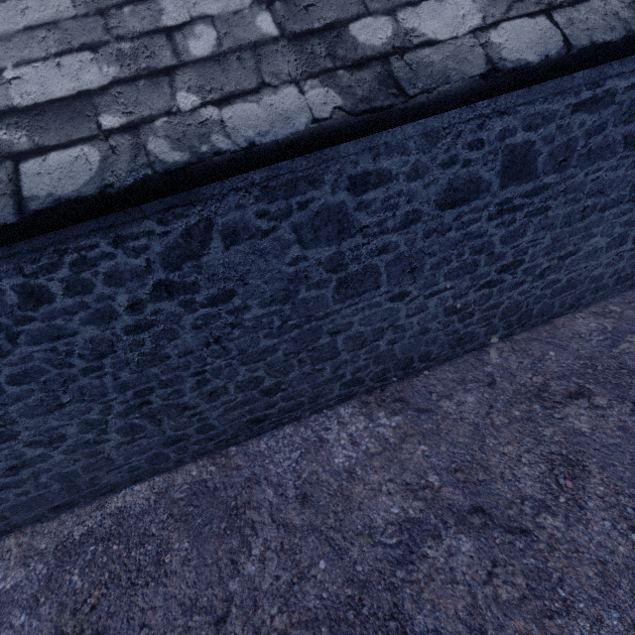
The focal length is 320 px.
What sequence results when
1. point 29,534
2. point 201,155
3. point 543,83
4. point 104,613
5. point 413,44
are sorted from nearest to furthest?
1. point 201,155
2. point 413,44
3. point 543,83
4. point 104,613
5. point 29,534

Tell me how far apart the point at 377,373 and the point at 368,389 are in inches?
10.0

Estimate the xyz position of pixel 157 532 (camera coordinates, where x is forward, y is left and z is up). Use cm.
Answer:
(309, 156, -209)

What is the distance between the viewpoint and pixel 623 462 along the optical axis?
2.71 meters

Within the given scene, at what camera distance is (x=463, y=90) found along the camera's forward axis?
2084mm

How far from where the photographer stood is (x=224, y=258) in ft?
7.97

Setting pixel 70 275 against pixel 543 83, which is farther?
pixel 543 83

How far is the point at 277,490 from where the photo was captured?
316cm

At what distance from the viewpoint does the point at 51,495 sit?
327 cm

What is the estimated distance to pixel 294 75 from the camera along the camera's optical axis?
201cm

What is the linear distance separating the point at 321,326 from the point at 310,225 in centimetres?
101

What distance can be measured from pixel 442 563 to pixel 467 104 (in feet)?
11.0

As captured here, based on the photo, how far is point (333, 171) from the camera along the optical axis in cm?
230

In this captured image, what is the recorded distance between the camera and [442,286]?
3225 millimetres

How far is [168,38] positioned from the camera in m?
2.04

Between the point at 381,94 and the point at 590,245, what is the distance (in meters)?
3.11

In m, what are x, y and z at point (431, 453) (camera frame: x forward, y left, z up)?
(3.11, -1.11, -1.34)

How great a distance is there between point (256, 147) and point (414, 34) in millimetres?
1344

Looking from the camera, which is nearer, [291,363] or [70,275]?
[70,275]

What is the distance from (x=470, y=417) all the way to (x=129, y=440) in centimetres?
348

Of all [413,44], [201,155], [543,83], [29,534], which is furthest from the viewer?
[29,534]

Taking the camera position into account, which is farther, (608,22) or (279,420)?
(279,420)

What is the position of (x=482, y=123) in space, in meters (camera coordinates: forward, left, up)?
(2.43, -1.26, 1.48)
